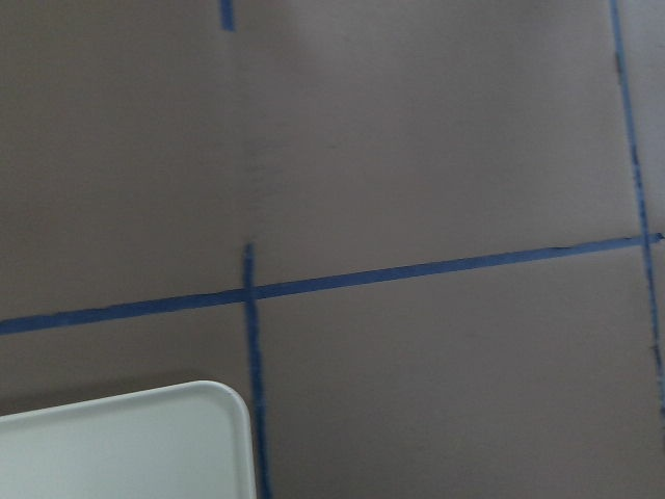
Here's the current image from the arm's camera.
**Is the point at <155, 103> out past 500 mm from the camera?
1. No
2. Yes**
1. No

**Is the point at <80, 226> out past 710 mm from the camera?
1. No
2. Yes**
1. No

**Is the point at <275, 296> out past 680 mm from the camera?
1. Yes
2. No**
2. No

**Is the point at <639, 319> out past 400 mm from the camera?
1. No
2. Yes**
2. Yes

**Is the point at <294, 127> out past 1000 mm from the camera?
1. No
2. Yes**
1. No

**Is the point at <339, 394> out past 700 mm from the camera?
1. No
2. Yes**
1. No

